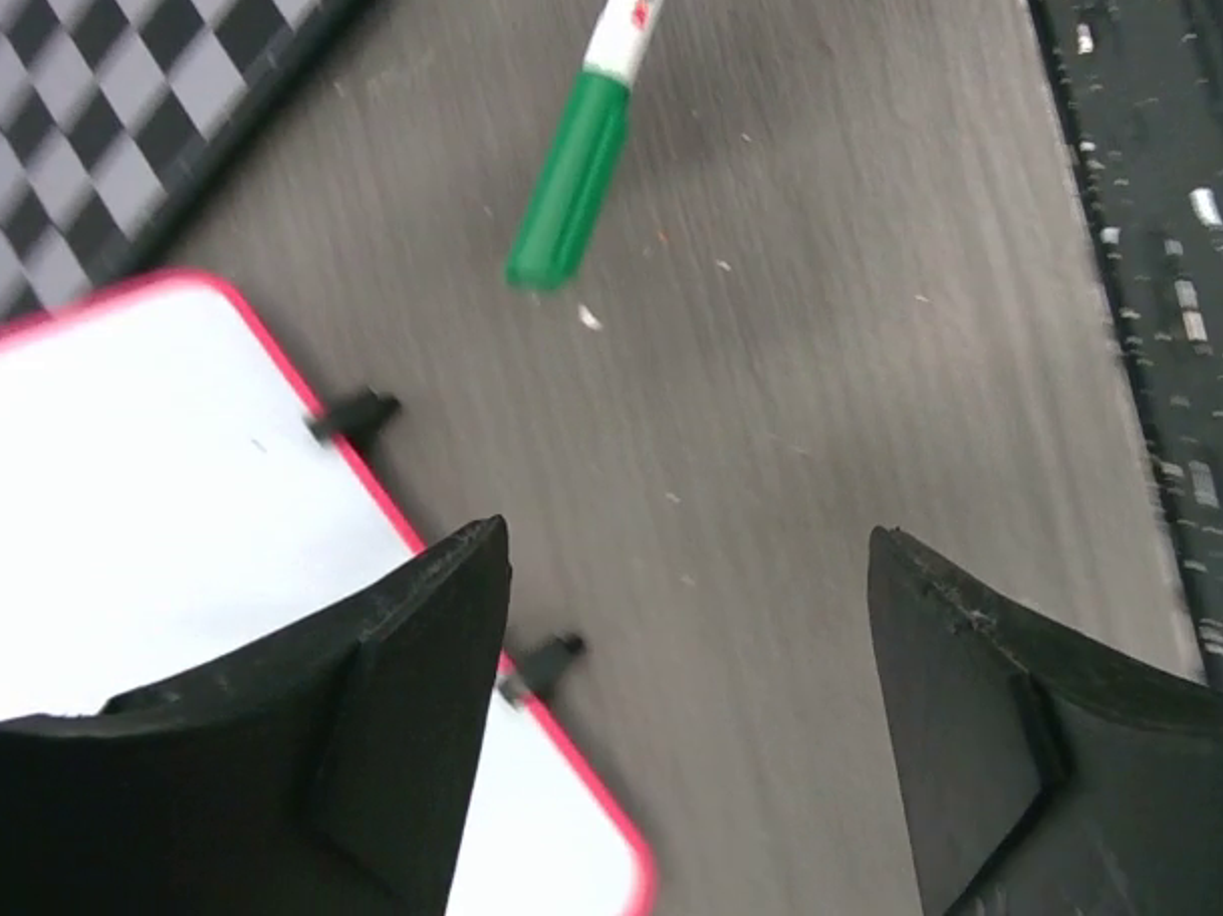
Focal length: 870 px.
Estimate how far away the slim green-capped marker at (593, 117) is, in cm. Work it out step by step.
Actual size ≈ 1.2 cm
Endpoints: (566, 107), (627, 130)
Apparent size = √((627 − 566)² + (130 − 107)²) = 65 px
Depth = focal length × actual size ÷ apparent size = 870 × 1.2 ÷ 65 = 16.1 cm
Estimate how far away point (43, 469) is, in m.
0.341
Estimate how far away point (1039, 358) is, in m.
0.303
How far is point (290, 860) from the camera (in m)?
0.071
